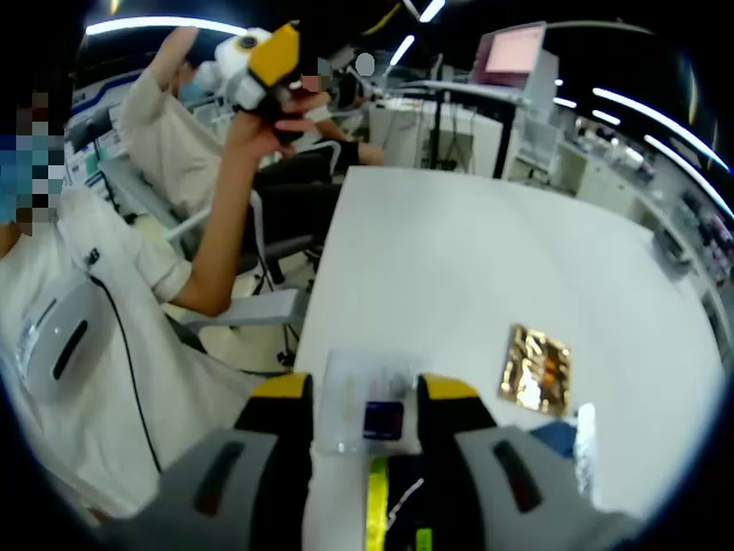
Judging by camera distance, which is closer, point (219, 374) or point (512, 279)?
point (512, 279)

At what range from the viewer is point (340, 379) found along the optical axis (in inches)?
5.17

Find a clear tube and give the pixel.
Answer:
(586, 431)

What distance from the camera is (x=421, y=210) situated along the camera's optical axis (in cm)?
28.0

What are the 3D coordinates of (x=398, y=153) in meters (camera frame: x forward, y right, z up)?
(1.579, 0.238, 0.865)

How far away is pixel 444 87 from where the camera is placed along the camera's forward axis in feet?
1.142

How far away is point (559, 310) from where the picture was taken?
0.551 feet

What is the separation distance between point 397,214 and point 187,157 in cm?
62.6

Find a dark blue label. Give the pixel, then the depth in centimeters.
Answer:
(369,404), 12.0 centimeters

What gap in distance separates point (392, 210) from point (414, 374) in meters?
0.197

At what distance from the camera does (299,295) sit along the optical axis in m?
0.380

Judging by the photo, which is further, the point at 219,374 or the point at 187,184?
the point at 187,184

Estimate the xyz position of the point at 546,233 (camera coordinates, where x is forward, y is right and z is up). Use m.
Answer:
(0.266, 0.255, 0.055)

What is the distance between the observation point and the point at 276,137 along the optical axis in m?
0.233

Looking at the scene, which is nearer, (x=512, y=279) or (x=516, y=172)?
(x=512, y=279)

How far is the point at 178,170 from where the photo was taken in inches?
18.35

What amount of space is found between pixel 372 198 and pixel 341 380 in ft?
0.769

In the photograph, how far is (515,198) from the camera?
342 mm

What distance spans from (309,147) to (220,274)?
1.102 metres
